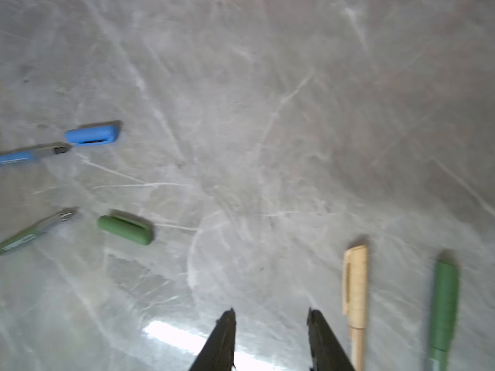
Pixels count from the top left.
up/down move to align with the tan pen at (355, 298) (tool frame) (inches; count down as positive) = 2.4
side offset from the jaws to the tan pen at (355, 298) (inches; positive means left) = -2.7
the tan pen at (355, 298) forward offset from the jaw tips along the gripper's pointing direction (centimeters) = 6.4
